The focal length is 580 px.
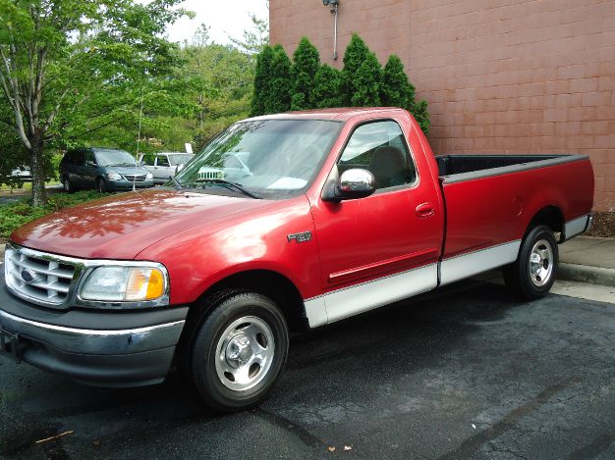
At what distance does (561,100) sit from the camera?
927 cm

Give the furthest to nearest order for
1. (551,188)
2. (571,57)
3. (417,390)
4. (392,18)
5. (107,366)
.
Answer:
(392,18) → (571,57) → (551,188) → (417,390) → (107,366)

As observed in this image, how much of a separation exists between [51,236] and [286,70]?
9.09m

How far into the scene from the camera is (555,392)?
3738mm

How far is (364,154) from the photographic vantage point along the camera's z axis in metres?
4.38

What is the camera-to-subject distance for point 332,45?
492 inches

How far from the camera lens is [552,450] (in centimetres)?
303

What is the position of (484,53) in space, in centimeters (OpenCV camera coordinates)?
(304, -303, 1001)

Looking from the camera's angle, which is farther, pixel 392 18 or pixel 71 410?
pixel 392 18

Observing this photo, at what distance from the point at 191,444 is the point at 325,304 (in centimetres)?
125

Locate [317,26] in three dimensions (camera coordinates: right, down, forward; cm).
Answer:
(22, -444, 1272)

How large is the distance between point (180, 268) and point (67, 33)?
10766 mm

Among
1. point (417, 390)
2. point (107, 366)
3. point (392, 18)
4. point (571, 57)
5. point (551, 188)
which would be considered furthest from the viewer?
point (392, 18)

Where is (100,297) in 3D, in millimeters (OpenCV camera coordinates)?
(-1088, 356, 3064)

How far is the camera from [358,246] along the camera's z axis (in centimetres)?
400

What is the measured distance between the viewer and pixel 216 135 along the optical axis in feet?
16.4

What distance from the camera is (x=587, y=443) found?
3099 millimetres

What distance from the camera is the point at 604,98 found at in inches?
348

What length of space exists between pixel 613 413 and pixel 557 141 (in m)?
6.79

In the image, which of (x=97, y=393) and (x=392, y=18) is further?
(x=392, y=18)

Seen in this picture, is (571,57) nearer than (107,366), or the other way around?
(107,366)

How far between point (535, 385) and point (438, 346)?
90 cm

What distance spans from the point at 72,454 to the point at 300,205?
6.29 feet
